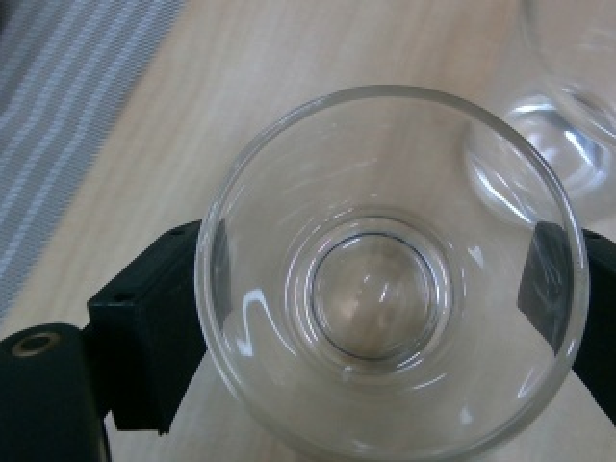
**Question:** Depth to the light wooden table at [247, 87], please.
**Answer:** It's about 19.8 centimeters away.

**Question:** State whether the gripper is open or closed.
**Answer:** The gripper is open, with its fingers spread to either side of a clear glass.

**Question:** Find the depth of the surface at [416, 308].
**Answer:** 12.9 centimeters, roughly.

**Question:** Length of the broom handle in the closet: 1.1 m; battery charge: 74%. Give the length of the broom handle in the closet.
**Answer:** The broom handle in the closet is 1.1 m long.

**Question:** How far away does the surface at [222, 25] sit from the point where this was shot?
**Answer:** It's about 20.8 centimeters away.

**Question:** I'd like to know which is nearer the camera: the surface at [380, 52] or the surface at [347, 245].
**Answer:** The nearer one is the surface at [347, 245].

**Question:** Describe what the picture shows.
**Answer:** A clear glass sits between two black gripper fingers above a light wooden surface, with another piece of clear glassware at the upper right and a grey striped woven material at the upper left.

